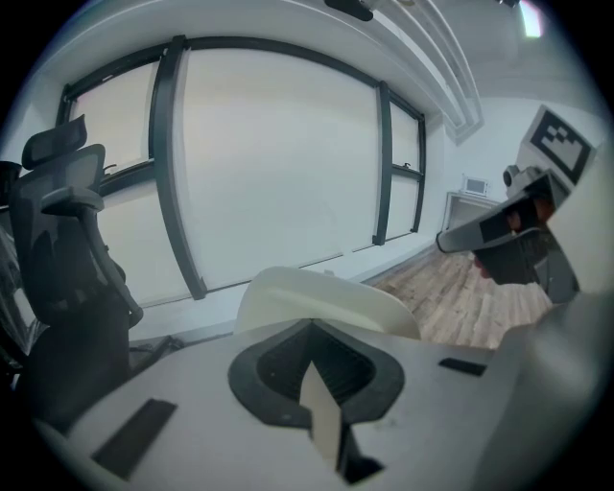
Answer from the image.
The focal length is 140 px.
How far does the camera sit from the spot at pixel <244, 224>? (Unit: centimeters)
The estimated depth of the spot at pixel <244, 224> from the camera is 86.2 cm.
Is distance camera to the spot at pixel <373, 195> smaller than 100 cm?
no
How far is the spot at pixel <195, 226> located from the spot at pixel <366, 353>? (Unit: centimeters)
The spot at pixel <195, 226> and the spot at pixel <366, 353> sit about 98.2 cm from each other.
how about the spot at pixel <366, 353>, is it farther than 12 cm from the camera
no
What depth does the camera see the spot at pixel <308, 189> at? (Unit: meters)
From the lens, the spot at pixel <308, 189> is about 0.976 m away.
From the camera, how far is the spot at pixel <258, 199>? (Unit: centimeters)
Seen from the camera, the spot at pixel <258, 199> lies at a depth of 85.2 cm.
